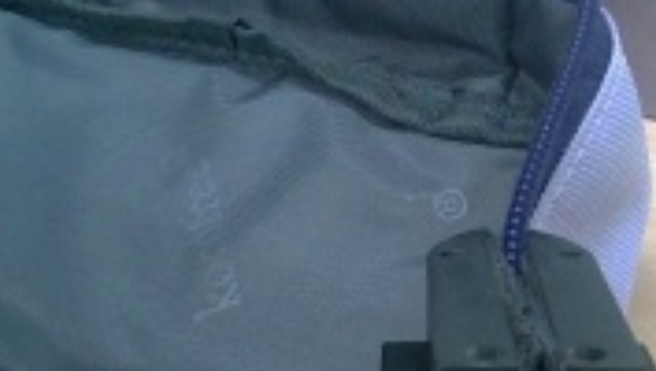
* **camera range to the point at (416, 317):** 12.3 centimetres
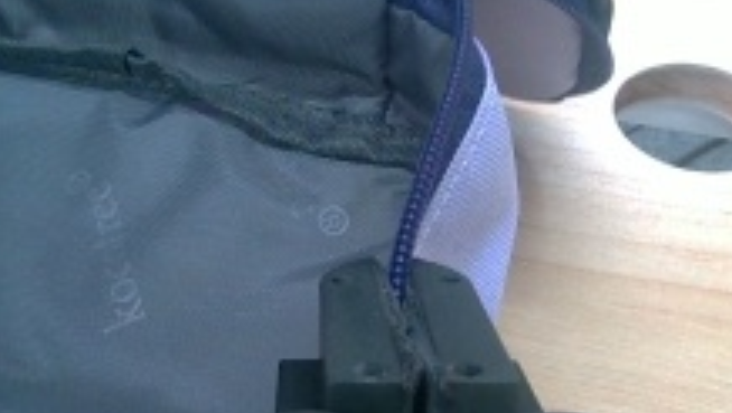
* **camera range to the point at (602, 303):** 19.7 centimetres
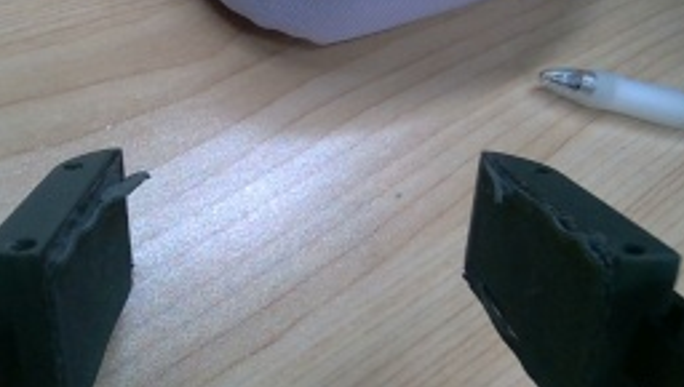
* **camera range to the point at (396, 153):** 15.3 centimetres
